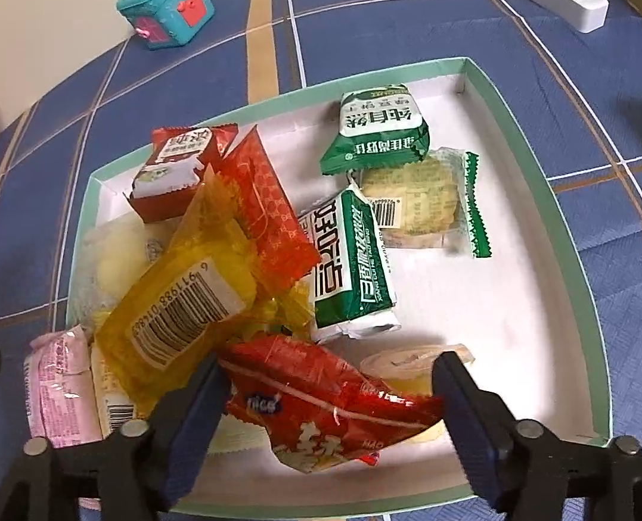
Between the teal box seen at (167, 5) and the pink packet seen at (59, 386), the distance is 35.4cm.
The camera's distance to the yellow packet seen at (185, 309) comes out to 12.9cm.
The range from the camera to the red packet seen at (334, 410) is 9.9cm.
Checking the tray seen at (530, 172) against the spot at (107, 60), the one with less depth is the tray seen at (530, 172).
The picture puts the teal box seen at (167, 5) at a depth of 28.4cm.
